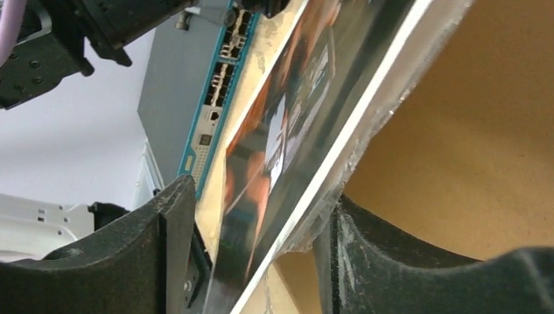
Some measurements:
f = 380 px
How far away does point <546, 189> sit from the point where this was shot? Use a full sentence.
Measured from the camera, point <546, 189> is 19 cm away.
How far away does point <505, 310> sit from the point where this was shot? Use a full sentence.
Measured from the camera, point <505, 310> is 4 cm away.
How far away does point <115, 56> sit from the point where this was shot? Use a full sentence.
Measured from the camera, point <115, 56> is 27 cm away.
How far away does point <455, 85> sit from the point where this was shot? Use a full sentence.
Measured from the camera, point <455, 85> is 23 cm away.
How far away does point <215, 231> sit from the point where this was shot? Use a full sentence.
Measured from the camera, point <215, 231> is 49 cm away.
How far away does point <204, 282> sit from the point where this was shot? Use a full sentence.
Measured from the camera, point <204, 282> is 50 cm away.
